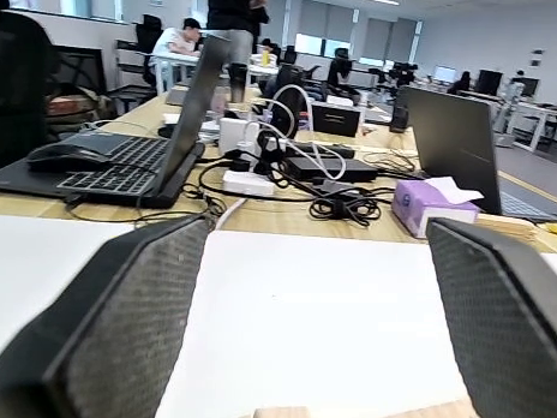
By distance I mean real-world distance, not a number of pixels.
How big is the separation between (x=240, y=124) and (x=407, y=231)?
1.335 ft

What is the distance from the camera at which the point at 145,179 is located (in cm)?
65.7

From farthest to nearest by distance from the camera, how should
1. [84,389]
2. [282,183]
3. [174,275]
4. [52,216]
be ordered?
1. [282,183]
2. [52,216]
3. [174,275]
4. [84,389]

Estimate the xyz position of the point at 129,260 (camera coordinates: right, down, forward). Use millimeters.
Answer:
(-27, 9, 69)

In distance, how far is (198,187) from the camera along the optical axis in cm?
69.1

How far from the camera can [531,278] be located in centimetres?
5.8

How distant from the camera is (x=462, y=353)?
7.5 centimetres

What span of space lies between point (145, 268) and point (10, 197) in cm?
62.6

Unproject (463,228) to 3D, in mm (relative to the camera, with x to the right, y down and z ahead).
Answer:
(42, 4, 79)

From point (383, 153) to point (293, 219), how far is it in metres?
0.656

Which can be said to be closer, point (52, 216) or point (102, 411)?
point (102, 411)

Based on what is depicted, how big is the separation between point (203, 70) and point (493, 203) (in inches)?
22.92

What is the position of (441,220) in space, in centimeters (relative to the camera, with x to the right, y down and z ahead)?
(4.2, 0.3, 9.0)

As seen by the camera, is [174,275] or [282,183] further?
[282,183]

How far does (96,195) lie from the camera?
0.588m

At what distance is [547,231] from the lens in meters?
0.710

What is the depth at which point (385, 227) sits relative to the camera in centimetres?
63.5

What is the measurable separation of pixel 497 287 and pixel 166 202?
0.565 meters

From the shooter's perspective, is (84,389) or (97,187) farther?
(97,187)

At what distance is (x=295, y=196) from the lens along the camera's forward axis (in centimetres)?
72.7

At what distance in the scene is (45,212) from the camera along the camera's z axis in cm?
55.1

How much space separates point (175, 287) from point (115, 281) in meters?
0.021

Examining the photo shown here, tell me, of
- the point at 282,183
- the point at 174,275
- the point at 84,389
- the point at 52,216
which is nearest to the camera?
the point at 84,389
